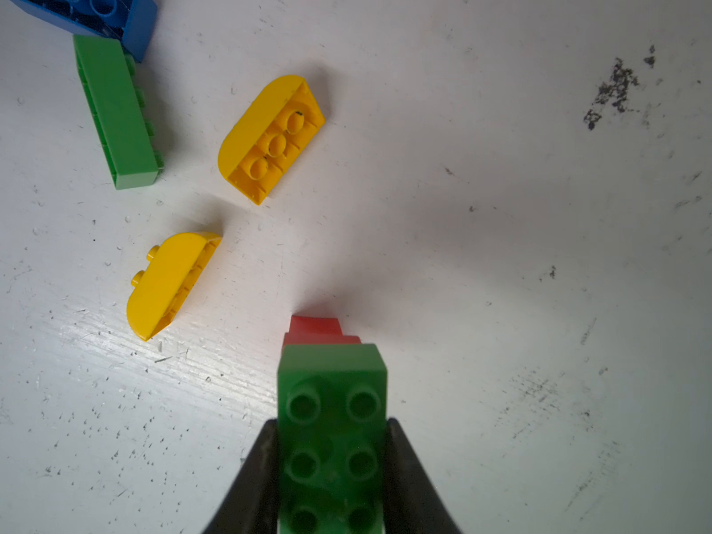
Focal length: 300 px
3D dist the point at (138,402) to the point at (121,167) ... 14.3 cm
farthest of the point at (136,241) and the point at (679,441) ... The point at (679,441)
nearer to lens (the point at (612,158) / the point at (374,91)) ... The point at (374,91)
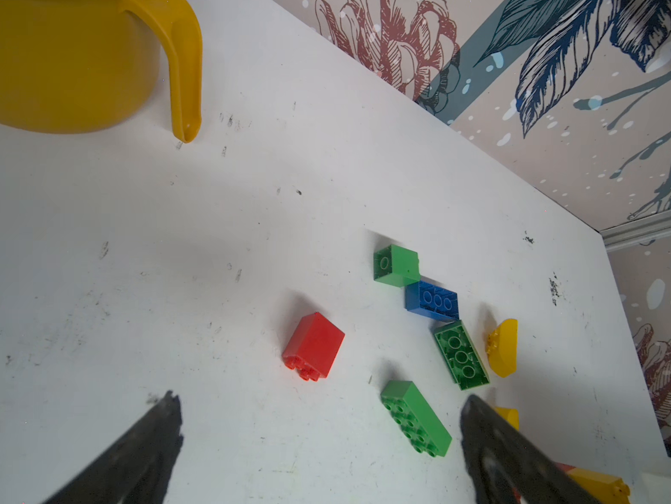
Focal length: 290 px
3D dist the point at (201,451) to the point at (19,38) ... 25.0 cm
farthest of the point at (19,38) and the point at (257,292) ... The point at (257,292)
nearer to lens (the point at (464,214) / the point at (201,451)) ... The point at (201,451)
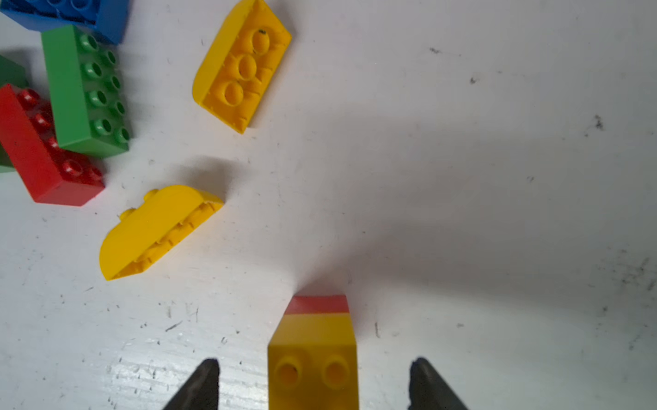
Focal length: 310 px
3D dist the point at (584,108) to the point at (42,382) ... 36.3 cm
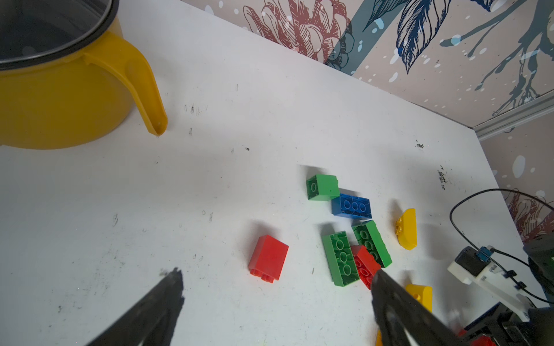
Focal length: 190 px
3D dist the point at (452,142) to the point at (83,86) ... 80.3 cm
